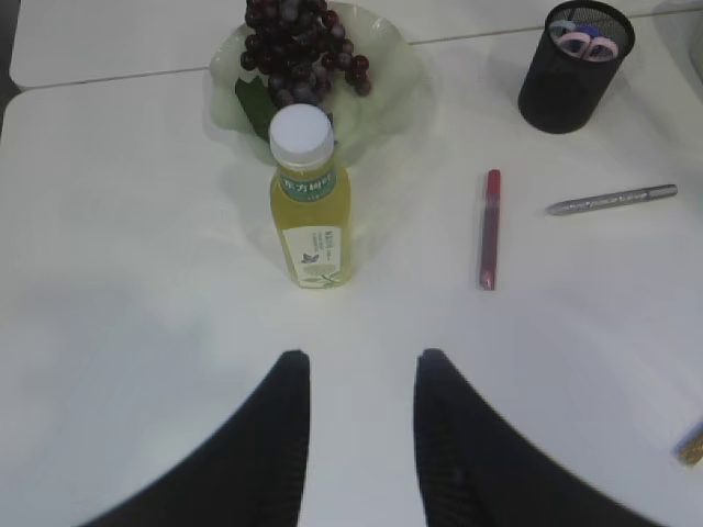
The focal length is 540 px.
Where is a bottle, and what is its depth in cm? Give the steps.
Position in the image: (311, 191)
Opposite edges: (270, 197), (349, 195)
Apparent span = sqrt((349 - 270)^2 + (197 - 195)^2) = 79 px
Actual span ≈ 5.8 cm
Distance from the camera = focal length * actual span / apparent span = 540 * 5.8 / 79 = 39.6 cm
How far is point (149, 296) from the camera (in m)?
0.507
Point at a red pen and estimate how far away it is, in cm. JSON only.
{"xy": [489, 246], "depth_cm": 51.7}
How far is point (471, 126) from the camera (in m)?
0.591
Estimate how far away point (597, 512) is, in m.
0.064
